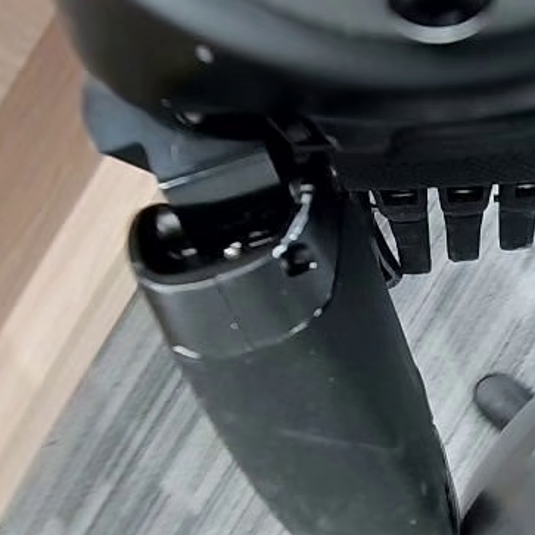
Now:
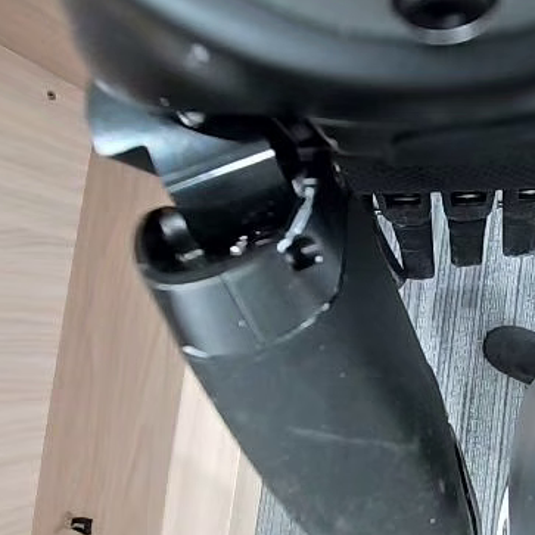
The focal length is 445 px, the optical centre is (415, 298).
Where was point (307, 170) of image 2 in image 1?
on the gripper
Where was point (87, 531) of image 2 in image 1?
out of view
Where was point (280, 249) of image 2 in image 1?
moved
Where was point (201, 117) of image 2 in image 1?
on the gripper
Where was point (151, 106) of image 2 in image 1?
on the gripper
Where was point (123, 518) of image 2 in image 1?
out of view
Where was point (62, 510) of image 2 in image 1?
out of view
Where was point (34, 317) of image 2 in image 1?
out of view
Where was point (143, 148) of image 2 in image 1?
on the gripper
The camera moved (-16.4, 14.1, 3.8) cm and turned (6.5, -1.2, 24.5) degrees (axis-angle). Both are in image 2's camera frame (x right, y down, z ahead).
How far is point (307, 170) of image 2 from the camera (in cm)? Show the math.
In image 1: it moves with the camera, so can't triangulate
Depth ≈ 5.9 cm
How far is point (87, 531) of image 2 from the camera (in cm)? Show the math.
In image 1: out of view, so can't triangulate
Depth ≈ 58.2 cm
